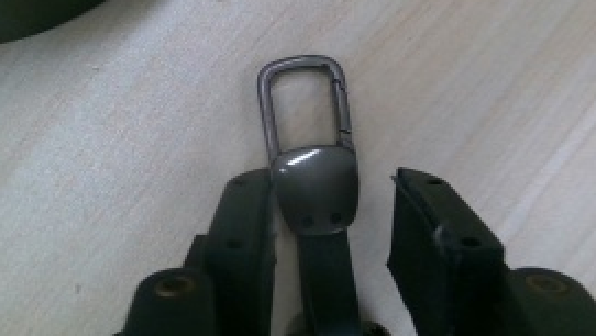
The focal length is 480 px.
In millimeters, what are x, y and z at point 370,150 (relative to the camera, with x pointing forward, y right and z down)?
(123, 19, -4)

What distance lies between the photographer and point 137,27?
113 mm

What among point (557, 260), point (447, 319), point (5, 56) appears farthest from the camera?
point (557, 260)

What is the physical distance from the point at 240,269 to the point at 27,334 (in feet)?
0.256

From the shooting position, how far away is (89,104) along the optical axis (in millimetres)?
113

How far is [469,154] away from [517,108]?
0.059 feet

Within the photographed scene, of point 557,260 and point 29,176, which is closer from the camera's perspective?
point 29,176

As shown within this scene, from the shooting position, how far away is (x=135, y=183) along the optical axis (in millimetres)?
116

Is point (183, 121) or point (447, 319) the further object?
point (183, 121)

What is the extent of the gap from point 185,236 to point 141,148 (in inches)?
0.95

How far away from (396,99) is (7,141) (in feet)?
0.313

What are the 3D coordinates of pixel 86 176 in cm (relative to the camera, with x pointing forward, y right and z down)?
(11.4, -5.1, 0.2)

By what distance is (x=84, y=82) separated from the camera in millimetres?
112

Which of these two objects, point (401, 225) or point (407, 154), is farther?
point (407, 154)

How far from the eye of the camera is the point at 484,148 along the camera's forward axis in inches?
5.02

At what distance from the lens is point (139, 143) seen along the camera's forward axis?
0.115 metres

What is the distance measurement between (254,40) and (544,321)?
0.087 m

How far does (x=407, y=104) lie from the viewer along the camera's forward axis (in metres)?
0.124

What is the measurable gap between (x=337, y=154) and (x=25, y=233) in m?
0.078

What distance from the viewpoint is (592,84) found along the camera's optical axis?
0.131 meters

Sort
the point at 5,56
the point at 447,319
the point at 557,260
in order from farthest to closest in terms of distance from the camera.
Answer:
the point at 557,260, the point at 5,56, the point at 447,319

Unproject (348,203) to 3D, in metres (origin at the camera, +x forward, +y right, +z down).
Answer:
(0.097, 0.010, 0.007)

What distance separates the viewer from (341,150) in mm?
97
